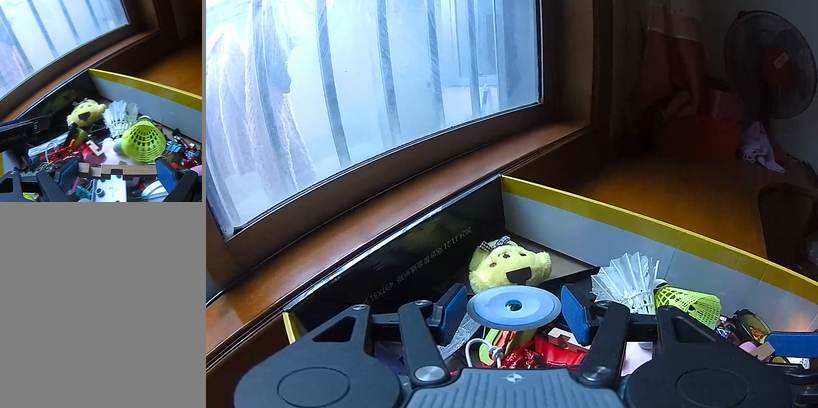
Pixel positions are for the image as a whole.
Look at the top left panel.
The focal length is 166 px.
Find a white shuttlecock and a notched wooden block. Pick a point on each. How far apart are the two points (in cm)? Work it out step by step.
White shuttlecock: at (120, 114), depth ≈ 26.7 cm
Notched wooden block: at (117, 171), depth ≈ 13.5 cm
Offset in the image plane ≈ 5.5 cm
Depth offset = 26.7 - 13.5 = 13.2 cm
Distance = √(offset in the image plane² + depth offset²) = √(5.5² + 13.2²) = 14.3 cm
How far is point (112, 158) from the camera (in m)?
0.245
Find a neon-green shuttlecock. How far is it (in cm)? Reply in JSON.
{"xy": [143, 143], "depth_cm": 23.4}
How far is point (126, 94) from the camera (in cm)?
35.8
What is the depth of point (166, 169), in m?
0.114
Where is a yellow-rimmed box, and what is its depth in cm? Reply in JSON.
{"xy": [191, 101], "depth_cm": 22.3}
